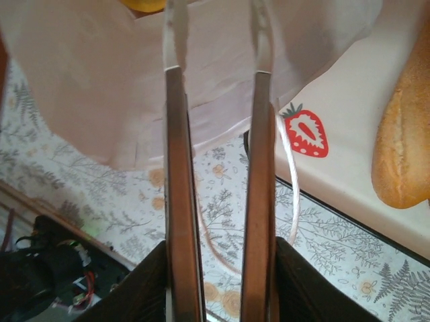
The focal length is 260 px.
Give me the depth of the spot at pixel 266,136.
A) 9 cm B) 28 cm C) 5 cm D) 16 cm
A
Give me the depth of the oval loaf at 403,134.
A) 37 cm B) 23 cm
B
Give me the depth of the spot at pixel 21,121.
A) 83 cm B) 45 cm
B
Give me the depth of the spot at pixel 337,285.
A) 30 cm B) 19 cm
A
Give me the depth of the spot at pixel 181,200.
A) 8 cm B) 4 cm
A
